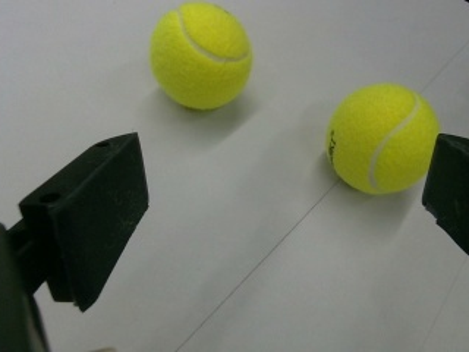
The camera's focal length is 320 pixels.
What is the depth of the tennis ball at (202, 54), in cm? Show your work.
Real size ≈ 6.1 cm
Endpoints: (156, 78), (245, 33)
Size in pixels = √((245 − 156)² + (78 − 33)²) = 100 px
Distance from the camera = focal length × real size ÷ size in pixels = 320 × 6.1 ÷ 100 = 19.5 cm
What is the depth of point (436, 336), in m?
0.171
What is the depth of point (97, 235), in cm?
7.2
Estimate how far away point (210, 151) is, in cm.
21.1
